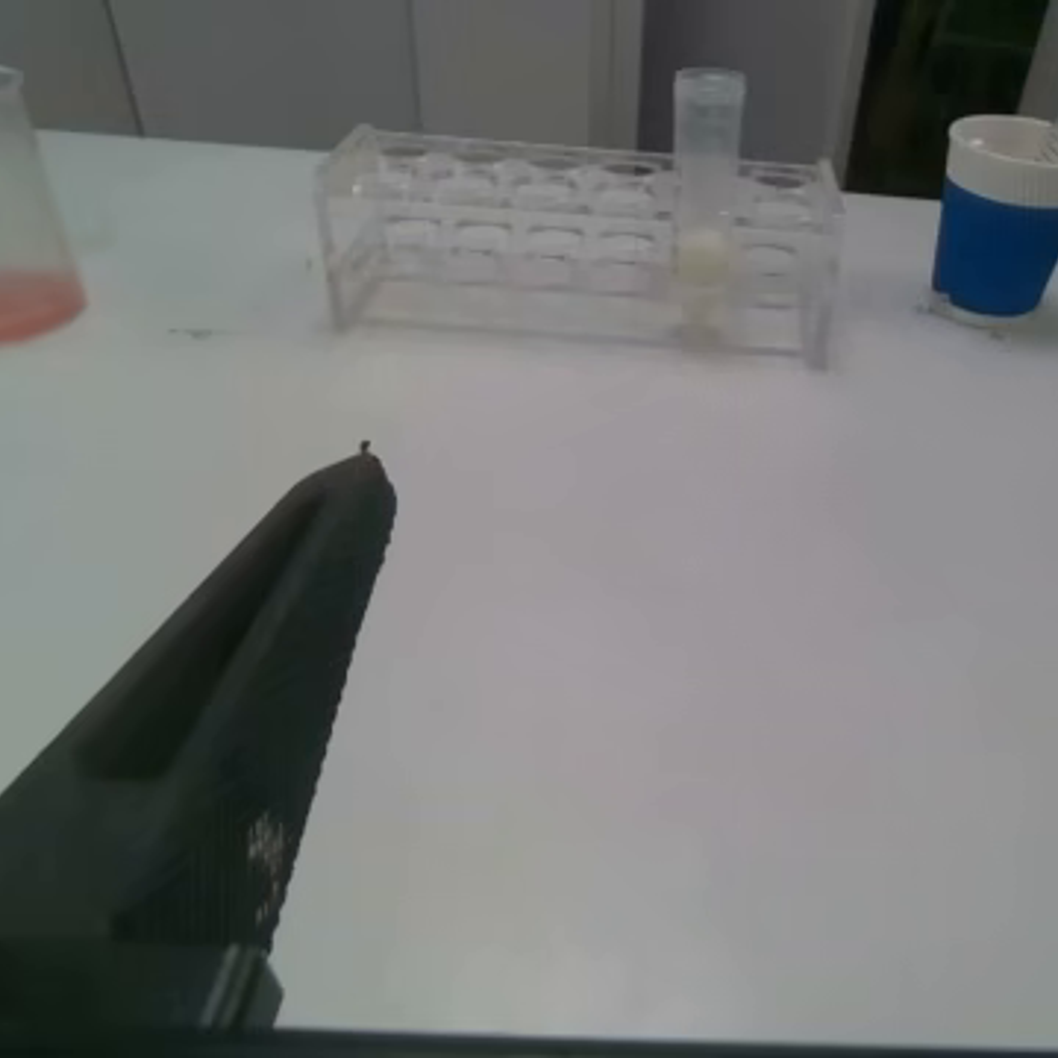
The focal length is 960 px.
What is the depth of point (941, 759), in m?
0.282
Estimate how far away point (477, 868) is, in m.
0.245
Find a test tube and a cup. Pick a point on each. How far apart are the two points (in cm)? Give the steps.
Test tube: at (712, 89), depth ~ 40.5 cm
Cup: at (1012, 192), depth ~ 45.5 cm
Offset across the image ~ 14.8 cm
Depth offset = 45.5 - 40.5 = 5.0 cm
Distance = sqrt(offset across the image**2 + depth offset**2) = sqrt(14.8**2 + 5.0**2) = 15.6 cm
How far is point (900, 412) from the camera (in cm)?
43.2
